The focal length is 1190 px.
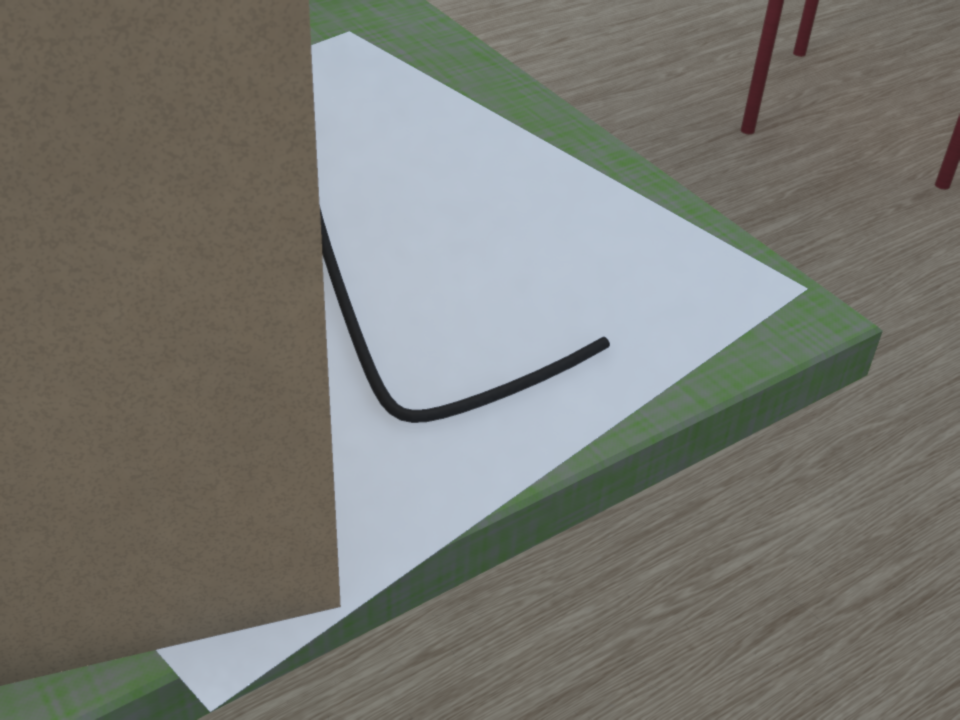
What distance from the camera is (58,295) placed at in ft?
0.909

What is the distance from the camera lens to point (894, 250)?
2074 mm

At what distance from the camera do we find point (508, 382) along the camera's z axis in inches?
18.26

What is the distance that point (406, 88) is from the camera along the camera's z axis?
0.643 metres

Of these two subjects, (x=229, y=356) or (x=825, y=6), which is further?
(x=825, y=6)

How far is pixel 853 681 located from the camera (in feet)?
4.629

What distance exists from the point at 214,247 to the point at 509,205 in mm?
296

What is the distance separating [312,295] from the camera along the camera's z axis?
0.300 meters

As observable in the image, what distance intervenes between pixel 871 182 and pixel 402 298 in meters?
1.915

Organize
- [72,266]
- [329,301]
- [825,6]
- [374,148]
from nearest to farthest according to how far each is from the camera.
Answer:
[72,266]
[329,301]
[374,148]
[825,6]

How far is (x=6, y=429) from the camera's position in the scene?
0.297 meters

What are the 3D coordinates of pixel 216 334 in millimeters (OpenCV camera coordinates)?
(-66, -6, 299)

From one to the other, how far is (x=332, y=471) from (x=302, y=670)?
1107 millimetres

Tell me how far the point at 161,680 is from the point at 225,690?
20mm

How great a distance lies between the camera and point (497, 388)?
460mm

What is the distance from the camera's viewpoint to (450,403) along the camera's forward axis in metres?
0.453

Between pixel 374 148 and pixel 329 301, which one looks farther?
pixel 374 148

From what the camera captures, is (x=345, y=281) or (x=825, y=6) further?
(x=825, y=6)

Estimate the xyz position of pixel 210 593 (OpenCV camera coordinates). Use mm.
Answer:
(-82, 71, 362)

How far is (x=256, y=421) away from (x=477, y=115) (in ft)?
1.117

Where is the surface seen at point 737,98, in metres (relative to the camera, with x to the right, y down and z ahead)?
(0.529, -0.537, 2.453)

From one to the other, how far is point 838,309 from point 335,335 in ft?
0.709

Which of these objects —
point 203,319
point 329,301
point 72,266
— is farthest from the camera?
point 329,301
